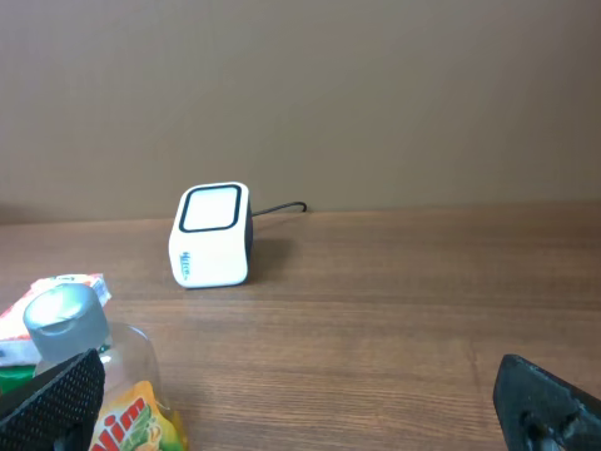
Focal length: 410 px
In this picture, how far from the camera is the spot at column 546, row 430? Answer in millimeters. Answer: About 76 mm
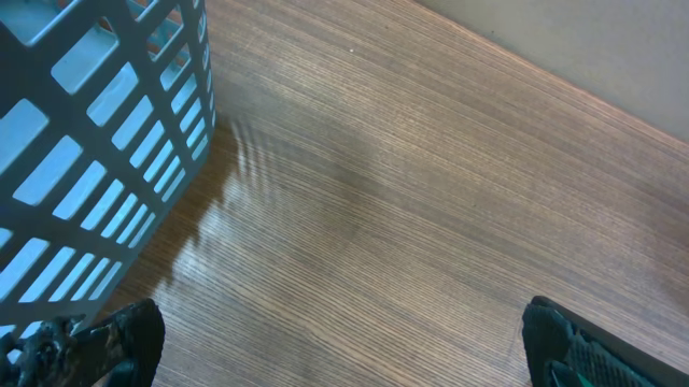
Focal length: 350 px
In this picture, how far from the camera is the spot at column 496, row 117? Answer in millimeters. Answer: About 376 mm
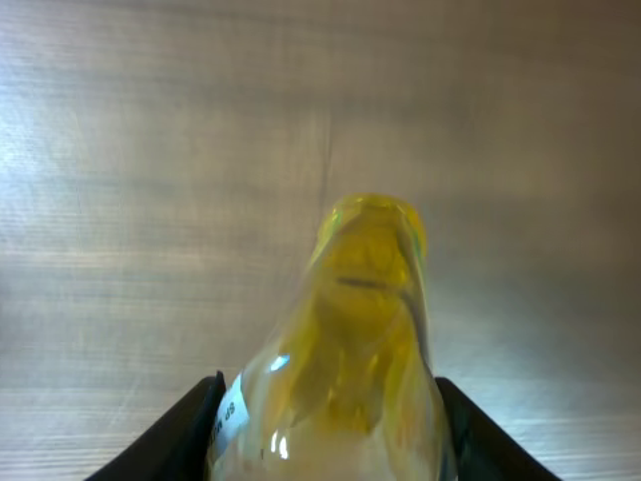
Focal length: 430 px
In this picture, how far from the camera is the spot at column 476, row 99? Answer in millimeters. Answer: About 283 mm
